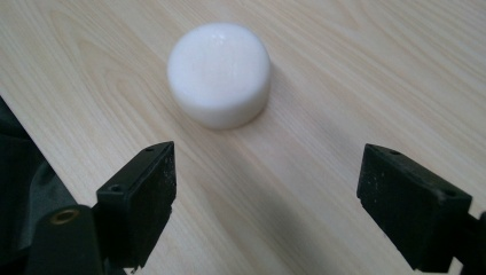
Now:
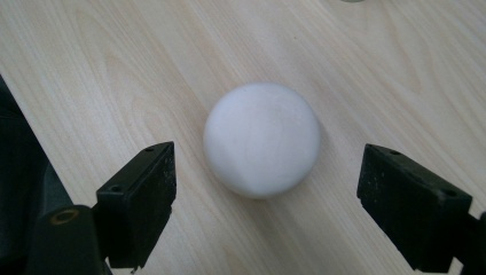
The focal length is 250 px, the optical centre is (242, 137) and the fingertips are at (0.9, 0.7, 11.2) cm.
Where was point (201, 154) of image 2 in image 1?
[172, 108]
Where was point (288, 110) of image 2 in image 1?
[237, 43]
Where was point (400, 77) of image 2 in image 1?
[338, 19]
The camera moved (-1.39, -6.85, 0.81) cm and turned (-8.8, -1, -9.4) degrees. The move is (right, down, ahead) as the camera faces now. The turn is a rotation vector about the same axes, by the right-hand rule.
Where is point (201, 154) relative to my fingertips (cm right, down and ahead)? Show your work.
In image 1: (172, 108)
Lens distortion: small
With the camera's turn undone = (172, 108) rotated by (8.8, 1, 9.4) degrees = (183, 57)
Disparity in y = 57 - 154 = -97 px
Pixels from centre = 57 - 137 = -80 px
Depth = (focal length * move down - pixels from centre * move ahead) / disparity = (250 * (-6.85) - (-80) * 0.81) / (-97) = (-1712.5 - (-64.8)) / (-97) = -1647.7 / (-97) = 17.0 cm
Right of the camera = (x - centre x) * depth / focal length = (201 - 242) * 17.0 / 250 = -2.8 cm
Down from the camera = (y - centre y) * depth / focal length = (154 - 137) * 17.0 / 250 = 1.2 cm
Offset = (right, down, depth) - fingertips = (-2.8, 1.2, 17.0) - (0.9, 0.7, 11.2) = (-3.7, 0.5, 5.8) cm
Would the fingertips close on that exact spot? no
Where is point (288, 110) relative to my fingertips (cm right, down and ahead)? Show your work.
In image 1: (237, 43)
Lens distortion: small
With the camera's turn undone = (237, 43) rotated by (8.8, 1, 9.4) degrees = (261, -3)
Disparity in y = -3 - 110 = -113 px
Pixels from centre = -3 - 137 = -140 px
Depth = (focal length * move down - pixels from centre * move ahead) / disparity = (250 * (-6.85) - (-140) * 0.81) / (-113) = (-1712.5 - (-113.4)) / (-113) = -1599.1 / (-113) = 14.2 cm
Right of the camera = (x - centre x) * depth / focal length = (288 - 242) * 14.2 / 250 = 2.6 cm
Down from the camera = (y - centre y) * depth / focal length = (110 - 137) * 14.2 / 250 = -1.5 cm
Offset = (right, down, depth) - fingertips = (2.6, -1.5, 14.2) - (0.9, 0.7, 11.2) = (1.7, -2.2, 3.0) cm
Would the fingertips close on that exact spot? no
